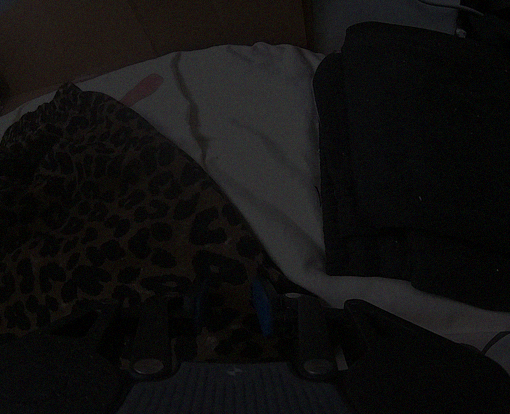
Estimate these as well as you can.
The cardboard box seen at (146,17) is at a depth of 31.7 cm.
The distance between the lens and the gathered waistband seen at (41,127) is 24.8 cm.
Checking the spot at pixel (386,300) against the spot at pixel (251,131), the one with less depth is the spot at pixel (386,300).
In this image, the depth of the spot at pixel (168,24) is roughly 32.3 cm.
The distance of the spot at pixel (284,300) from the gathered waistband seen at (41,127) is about 31.5 cm.
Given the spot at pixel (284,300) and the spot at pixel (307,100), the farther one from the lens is the spot at pixel (307,100).
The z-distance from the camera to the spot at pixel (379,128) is 17.9 cm.
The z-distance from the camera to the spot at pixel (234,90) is 26.6 cm.
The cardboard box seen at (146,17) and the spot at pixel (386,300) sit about 42.2 cm from each other.
